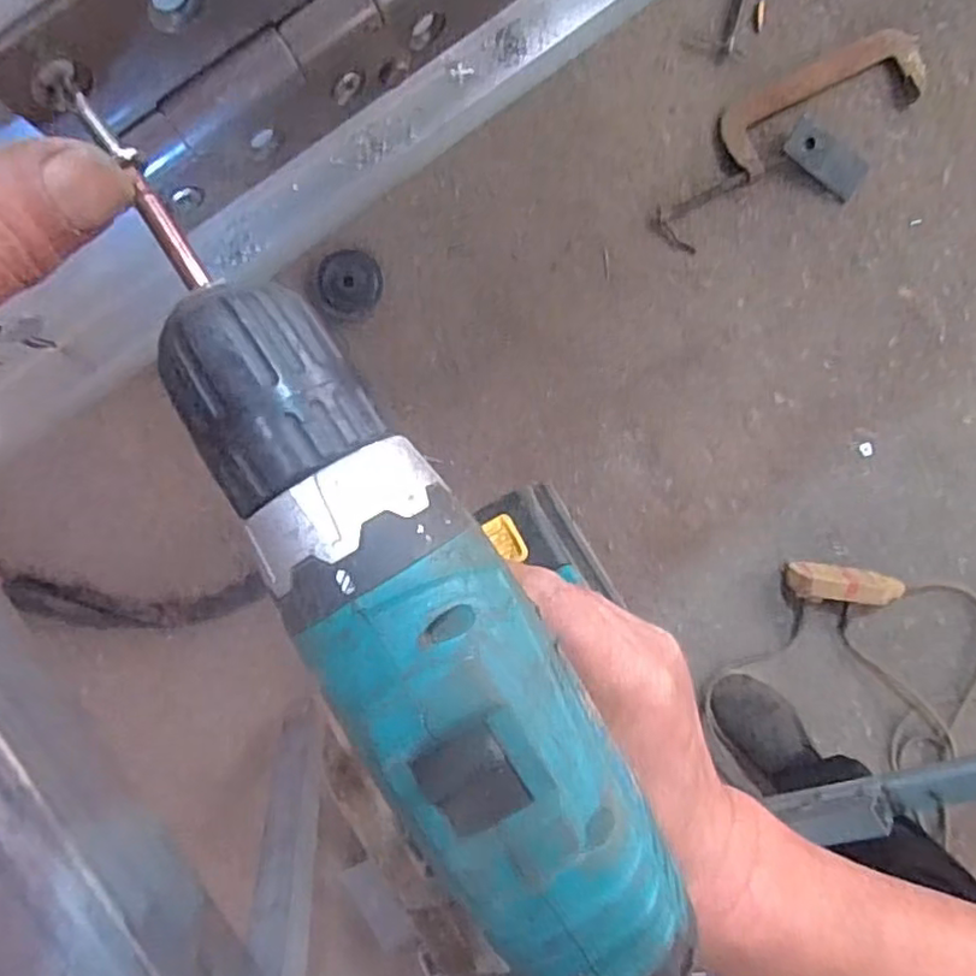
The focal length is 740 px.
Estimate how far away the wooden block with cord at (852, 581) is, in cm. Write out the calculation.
Edges: (783, 578), (905, 593)
Physical span ≈ 18.1 cm
Apparent span = √((905 - 783)² + (593 - 578)²) = 123 px
Distance = focal length × physical span / apparent span = 740 × 18.1 / 123 = 108.9 cm
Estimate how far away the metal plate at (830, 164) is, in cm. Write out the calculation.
Edges: (790, 132), (860, 184)
Physical span ≈ 12.8 cm
Apparent span = √((860 - 790)² + (184 - 132)²) = 87 px
Distance = focal length × physical span / apparent span = 740 × 12.8 / 87 = 108.9 cm
